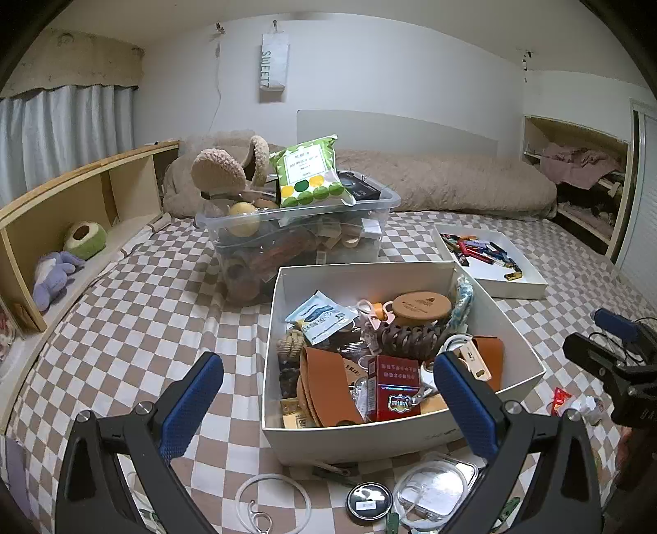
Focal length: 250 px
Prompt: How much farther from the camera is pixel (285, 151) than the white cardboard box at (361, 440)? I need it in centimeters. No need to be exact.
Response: ~24 cm

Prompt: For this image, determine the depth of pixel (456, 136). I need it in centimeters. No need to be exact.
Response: ~106 cm

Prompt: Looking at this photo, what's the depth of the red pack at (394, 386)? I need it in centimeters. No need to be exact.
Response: ~23 cm

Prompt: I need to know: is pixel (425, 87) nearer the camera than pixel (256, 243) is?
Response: no

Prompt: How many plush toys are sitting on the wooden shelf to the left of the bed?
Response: There are two plush toys on the left shelf.

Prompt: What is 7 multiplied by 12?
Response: 7 multiplied by 12 is 84.

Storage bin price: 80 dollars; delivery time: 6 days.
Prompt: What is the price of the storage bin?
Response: The storage bin costs 80 dollars.

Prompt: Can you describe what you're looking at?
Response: I see a checkered bed with an open white box and a clear plastic bin full of assorted small items, a tray of pens, and shelves on both sides, with my two grippers in the foreground.

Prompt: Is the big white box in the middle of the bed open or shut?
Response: The big white box is open.

